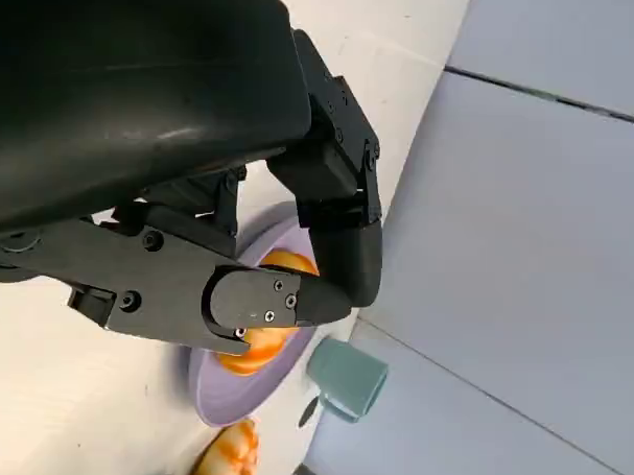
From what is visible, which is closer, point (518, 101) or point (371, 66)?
point (371, 66)

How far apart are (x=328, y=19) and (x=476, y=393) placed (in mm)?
525

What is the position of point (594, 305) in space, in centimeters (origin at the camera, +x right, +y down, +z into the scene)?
(32.7, 8.0, 47.9)

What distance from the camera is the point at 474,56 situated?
1.631 feet

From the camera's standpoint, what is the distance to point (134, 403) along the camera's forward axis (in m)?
0.27

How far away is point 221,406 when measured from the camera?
349 millimetres

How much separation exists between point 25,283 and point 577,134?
0.52 m

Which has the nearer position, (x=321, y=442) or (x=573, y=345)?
(x=573, y=345)

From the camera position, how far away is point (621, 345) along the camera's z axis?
47.1cm

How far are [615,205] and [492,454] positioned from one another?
1.255 ft

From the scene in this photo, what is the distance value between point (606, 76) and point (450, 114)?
16.6 cm

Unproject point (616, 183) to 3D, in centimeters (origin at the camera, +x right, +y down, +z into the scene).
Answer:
(32.6, -5.9, 44.3)

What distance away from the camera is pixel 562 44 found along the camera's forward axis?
17.58 inches

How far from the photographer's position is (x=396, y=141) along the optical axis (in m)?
0.47

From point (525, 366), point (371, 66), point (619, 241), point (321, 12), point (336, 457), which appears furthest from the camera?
point (336, 457)

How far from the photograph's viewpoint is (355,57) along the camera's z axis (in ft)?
1.06

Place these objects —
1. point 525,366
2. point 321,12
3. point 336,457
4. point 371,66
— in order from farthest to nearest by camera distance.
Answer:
point 336,457
point 525,366
point 371,66
point 321,12

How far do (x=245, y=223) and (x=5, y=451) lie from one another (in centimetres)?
18.5

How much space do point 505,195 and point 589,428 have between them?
312 millimetres

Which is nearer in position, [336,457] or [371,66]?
[371,66]

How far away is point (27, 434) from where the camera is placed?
0.676ft

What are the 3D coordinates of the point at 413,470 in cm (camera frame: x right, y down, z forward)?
(15.6, 38.1, 66.2)

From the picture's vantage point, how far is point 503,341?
545 millimetres
